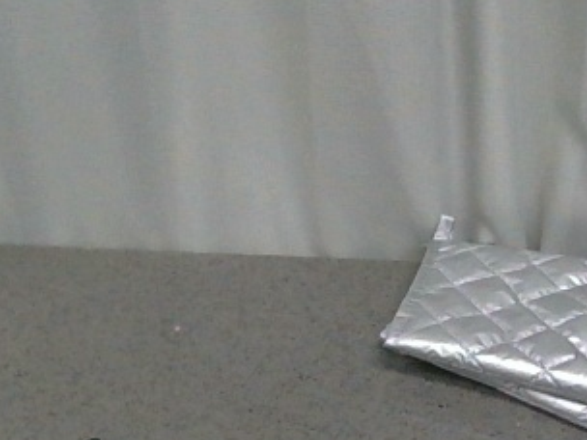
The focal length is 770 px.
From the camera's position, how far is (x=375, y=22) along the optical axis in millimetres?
564

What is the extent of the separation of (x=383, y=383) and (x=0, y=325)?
285mm

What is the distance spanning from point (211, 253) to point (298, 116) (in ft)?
0.46

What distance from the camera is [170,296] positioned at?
60.4 centimetres

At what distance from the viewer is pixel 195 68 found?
60.0cm

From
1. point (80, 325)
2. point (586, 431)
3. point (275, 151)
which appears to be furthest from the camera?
point (275, 151)

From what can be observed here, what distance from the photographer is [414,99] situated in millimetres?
586

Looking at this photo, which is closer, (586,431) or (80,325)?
(586,431)

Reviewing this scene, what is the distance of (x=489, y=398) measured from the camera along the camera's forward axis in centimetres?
49.0

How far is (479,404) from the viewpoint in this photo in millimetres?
485

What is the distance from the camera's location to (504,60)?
567mm

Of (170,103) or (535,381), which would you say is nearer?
(535,381)

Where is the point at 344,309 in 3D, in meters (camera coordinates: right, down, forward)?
(0.039, 0.069, 0.583)

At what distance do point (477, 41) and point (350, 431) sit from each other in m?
0.29

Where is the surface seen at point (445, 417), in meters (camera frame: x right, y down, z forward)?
(0.096, 0.126, 0.474)

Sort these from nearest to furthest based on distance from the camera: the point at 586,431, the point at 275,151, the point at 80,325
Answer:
the point at 586,431 → the point at 80,325 → the point at 275,151

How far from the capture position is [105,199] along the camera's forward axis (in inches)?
25.97

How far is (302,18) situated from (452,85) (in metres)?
0.12

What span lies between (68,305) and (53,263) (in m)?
0.07

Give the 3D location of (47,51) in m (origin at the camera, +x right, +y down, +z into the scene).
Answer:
(-0.182, -0.124, 0.609)

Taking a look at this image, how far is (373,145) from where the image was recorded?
60.7 centimetres

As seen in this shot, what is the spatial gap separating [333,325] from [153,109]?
0.714 ft

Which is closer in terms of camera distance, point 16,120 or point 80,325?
point 80,325
